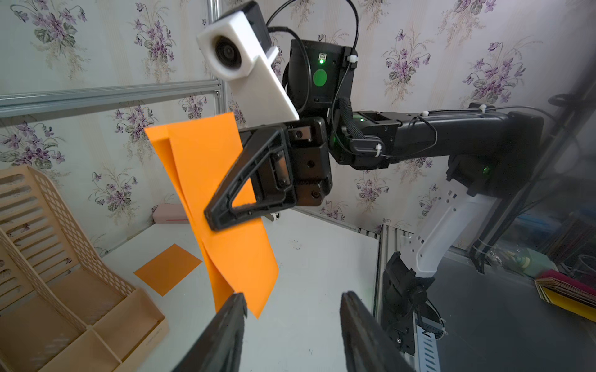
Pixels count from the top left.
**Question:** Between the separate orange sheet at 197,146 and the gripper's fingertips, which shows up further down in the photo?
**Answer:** the gripper's fingertips

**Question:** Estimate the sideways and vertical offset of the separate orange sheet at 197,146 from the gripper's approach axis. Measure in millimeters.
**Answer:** left: 52mm, up: 54mm

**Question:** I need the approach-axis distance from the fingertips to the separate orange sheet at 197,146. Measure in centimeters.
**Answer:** 4.6cm

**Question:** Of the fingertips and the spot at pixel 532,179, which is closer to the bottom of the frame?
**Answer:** the fingertips

